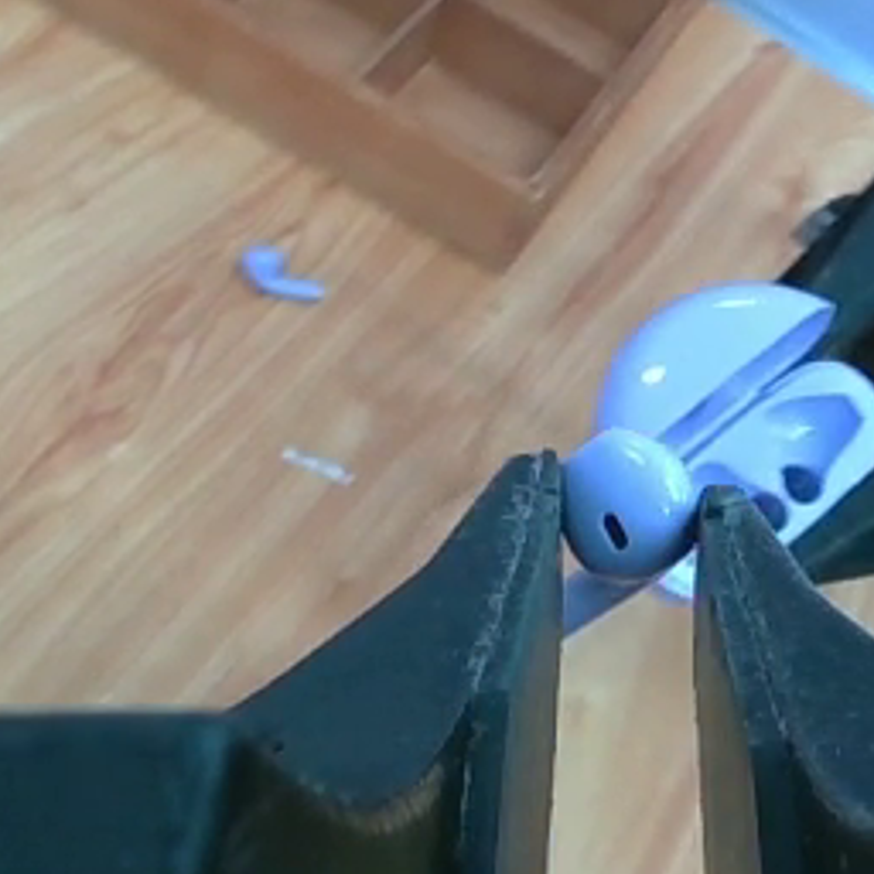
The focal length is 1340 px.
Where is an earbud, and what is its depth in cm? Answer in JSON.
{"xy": [629, 489], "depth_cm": 13.7}
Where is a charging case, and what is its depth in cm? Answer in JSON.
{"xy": [715, 373], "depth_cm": 20.1}
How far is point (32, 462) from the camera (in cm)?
44.1
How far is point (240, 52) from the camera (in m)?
0.54
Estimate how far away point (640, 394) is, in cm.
20.0
